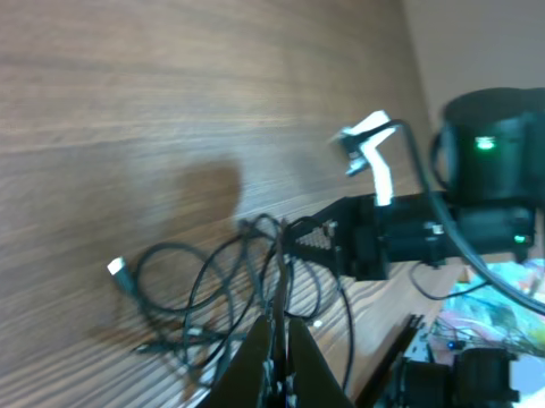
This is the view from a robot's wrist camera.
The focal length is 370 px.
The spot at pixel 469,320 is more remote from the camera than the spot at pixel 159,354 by 2106mm.
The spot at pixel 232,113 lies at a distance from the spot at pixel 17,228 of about 210mm.
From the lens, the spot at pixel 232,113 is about 363mm away.
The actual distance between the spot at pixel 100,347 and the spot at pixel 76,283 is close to 44mm.
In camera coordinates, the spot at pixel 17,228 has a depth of 214mm.
